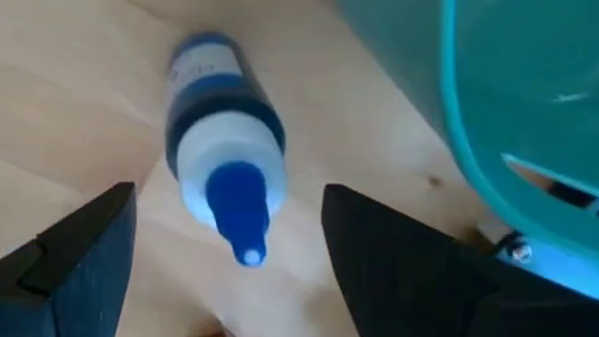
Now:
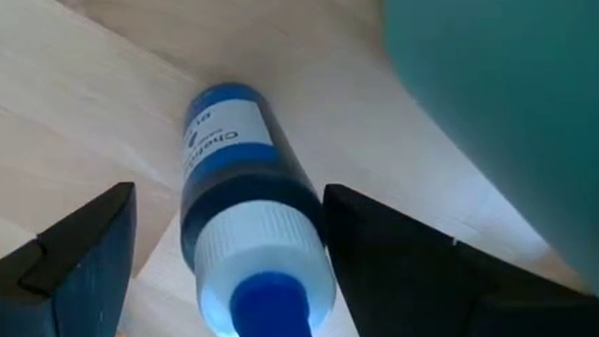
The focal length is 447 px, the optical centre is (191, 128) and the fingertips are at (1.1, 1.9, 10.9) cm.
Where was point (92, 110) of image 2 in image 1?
[83, 60]
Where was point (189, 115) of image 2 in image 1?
[171, 62]
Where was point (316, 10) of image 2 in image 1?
out of view
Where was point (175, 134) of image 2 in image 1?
[159, 80]
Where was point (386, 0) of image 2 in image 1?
out of view
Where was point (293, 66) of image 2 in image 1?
[258, 12]
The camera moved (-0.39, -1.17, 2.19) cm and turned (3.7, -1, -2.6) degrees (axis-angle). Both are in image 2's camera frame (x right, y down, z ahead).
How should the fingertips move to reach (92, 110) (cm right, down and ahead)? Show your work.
Match in image 1: (83, 60)
Lens distortion: small
Corrected for the turn = (83, 60) rotated by (-3.7, 1, 2.6) degrees = (95, 85)
Parallax in y = 85 - 110 = -25 px
Pixels from centre = 85 - 128 = -43 px
Depth = (focal length × move down - pixels from centre × move ahead) / parallax = (447 × (-1.17) - (-43) × 2.19) / (-25) = (-522.99 - (-94.17)) / (-25) = -428.82 / (-25) = 17.2 cm
Right of the camera = (x - centre x) × depth / focal length = (92 - 191) × 17.2 / 447 = -3.8 cm
Down from the camera = (y - centre y) × depth / focal length = (110 - 128) × 17.2 / 447 = -0.7 cm
From the fingertips = (right, down, depth) - fingertips = (-3.8, -0.7, 17.2) - (1.1, 1.9, 10.9) = (-4.9, -2.6, 6.3) cm
Between the fingers? no
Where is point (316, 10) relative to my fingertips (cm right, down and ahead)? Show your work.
Match in image 1: out of view, so can't triangulate
Estimated depth ≈ 15.3 cm
Right of the camera = (x - centre x) × depth / focal length = (316 - 191) × 15.3 / 447 = 4.3 cm
Down from the camera = (y - centre y) × depth / focal length = (10 - 128) × 15.3 / 447 = -4.0 cm
From the fingertips = (right, down, depth) - fingertips = (4.3, -4.0, 15.3) - (1.1, 1.9, 10.9) = (3.2, -5.9, 4.4) cm
Between the fingers? no
